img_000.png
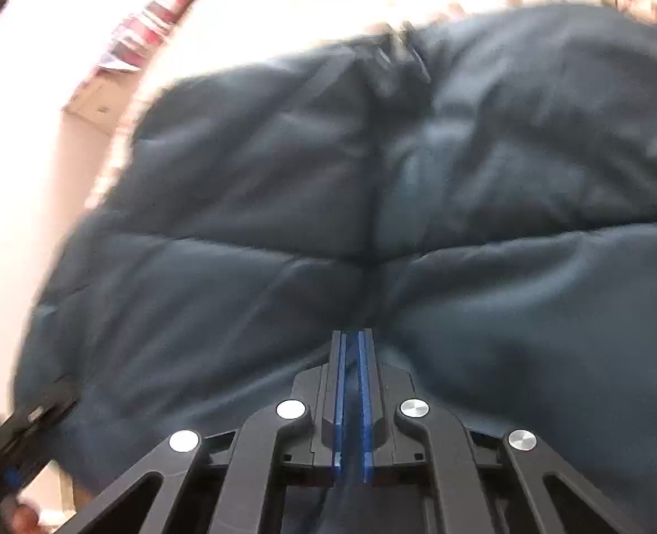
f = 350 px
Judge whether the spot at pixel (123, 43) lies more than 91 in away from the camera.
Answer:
nope
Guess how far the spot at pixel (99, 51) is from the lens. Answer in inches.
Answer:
The camera is separated from the spot at pixel (99, 51) by 43.1 in.
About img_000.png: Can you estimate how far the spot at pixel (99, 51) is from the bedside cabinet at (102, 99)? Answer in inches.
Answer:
The distance of the bedside cabinet at (102, 99) from the spot at pixel (99, 51) is about 11.8 in.
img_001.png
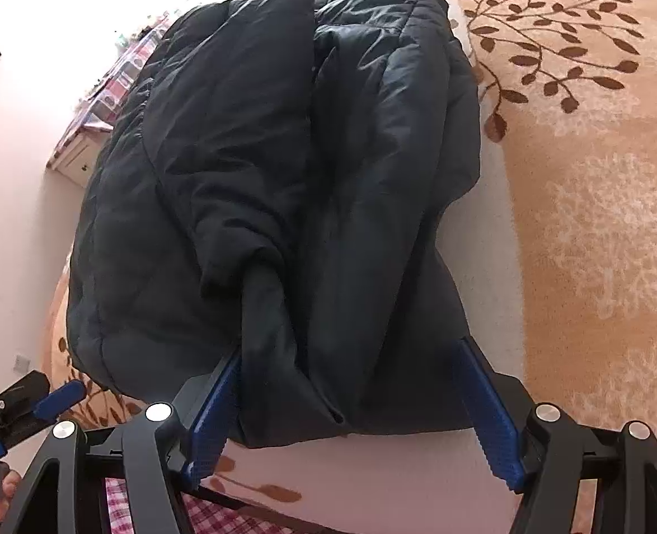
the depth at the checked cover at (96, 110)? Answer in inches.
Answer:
The checked cover at (96, 110) lies at roughly 43.8 in from the camera.
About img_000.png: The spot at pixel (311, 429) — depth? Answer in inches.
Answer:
Looking through the camera, the spot at pixel (311, 429) is about 3.2 in away.
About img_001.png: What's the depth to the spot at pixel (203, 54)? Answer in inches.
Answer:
Looking through the camera, the spot at pixel (203, 54) is about 4.9 in away.
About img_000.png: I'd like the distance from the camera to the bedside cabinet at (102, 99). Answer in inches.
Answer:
The depth of the bedside cabinet at (102, 99) is 43.2 in.
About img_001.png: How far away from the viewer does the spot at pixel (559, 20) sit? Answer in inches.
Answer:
The camera sees the spot at pixel (559, 20) at a depth of 8.0 in.
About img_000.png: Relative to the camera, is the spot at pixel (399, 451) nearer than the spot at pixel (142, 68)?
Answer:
yep
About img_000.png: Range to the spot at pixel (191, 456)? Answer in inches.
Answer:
Measured from the camera, the spot at pixel (191, 456) is 2.7 in away.
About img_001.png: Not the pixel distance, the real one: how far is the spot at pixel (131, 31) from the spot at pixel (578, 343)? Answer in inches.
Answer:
In the real scene, the spot at pixel (131, 31) and the spot at pixel (578, 343) are separated by 102.1 in, point to point.
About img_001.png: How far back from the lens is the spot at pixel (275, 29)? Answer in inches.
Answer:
Measured from the camera, the spot at pixel (275, 29) is 4.9 in away.
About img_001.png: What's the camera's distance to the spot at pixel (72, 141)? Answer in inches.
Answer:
The camera depth at the spot at pixel (72, 141) is 45.3 in.
